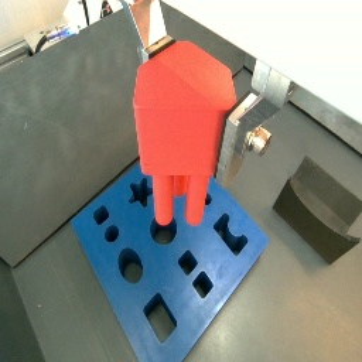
Operator: Estimate, in the real 3D scene, the distance from the surface at column 102, row 221 to the blue block at column 170, row 262. Report lengths in mm.
Robot: 140
Operator: i need the depth for the surface at column 177, row 123
Report lengths in mm.
Robot: 118
Operator: Can you see whether the surface at column 139, row 197 or the blue block at column 170, row 262 is farther from the camera?
Robot: surface at column 139, row 197
Operator: Is the surface at column 176, row 190 in front of the surface at column 91, row 297, as seen from the camera? Yes or no?
Robot: Yes.
Operator: depth from camera for the surface at column 199, row 208
Report lengths in mm.
Robot: 174
Operator: Could you check which is nearer to the camera, the surface at column 174, row 151 or the surface at column 102, row 221?
Robot: surface at column 174, row 151
Operator: Give me the direct distance from the surface at column 91, row 297 to the surface at column 177, row 123. Report lengths in mm.
Robot: 317
Operator: What's the spatial distance between the surface at column 176, row 190 and the surface at column 199, row 208? Report lengths in mm.
Robot: 32
